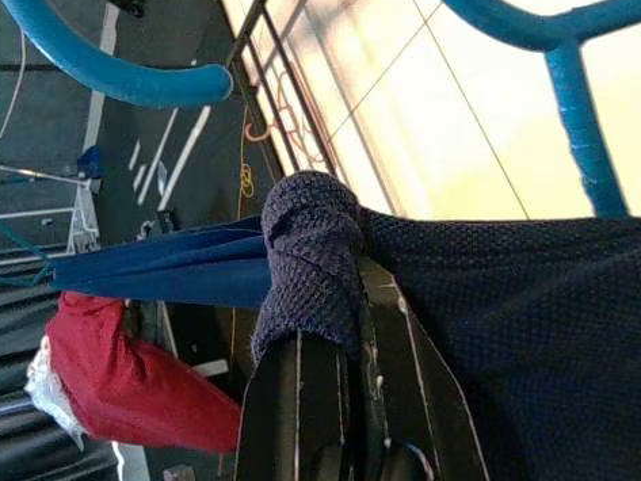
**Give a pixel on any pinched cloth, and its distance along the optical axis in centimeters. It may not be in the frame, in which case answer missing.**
[315, 258], 8.8 cm

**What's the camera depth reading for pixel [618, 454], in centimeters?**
10.3

